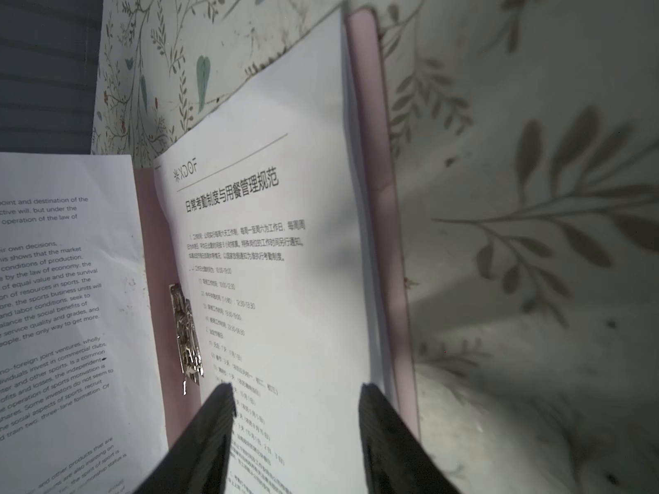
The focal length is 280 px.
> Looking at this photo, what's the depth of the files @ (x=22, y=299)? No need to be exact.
The photo places the files @ (x=22, y=299) at a depth of 161 mm.
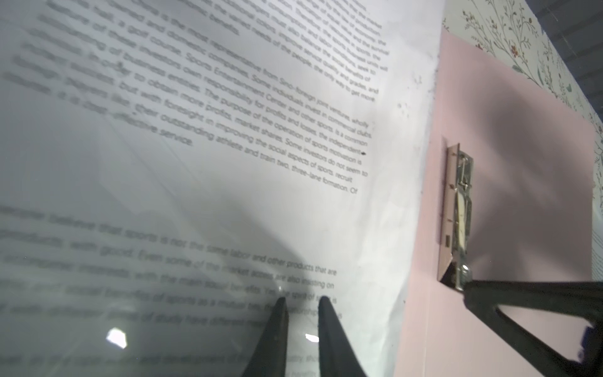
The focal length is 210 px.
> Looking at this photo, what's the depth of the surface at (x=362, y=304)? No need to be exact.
The photo places the surface at (x=362, y=304) at a depth of 113 mm.
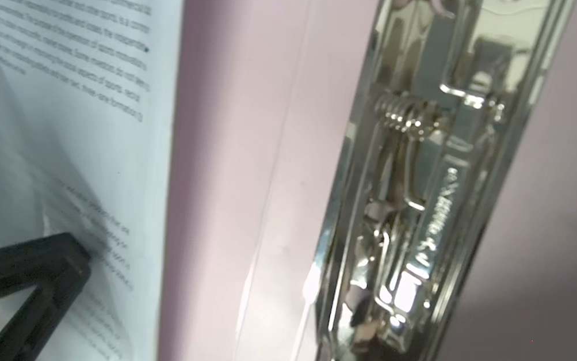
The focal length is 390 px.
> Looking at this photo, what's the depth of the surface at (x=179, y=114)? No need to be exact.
The photo places the surface at (x=179, y=114) at a depth of 128 mm.
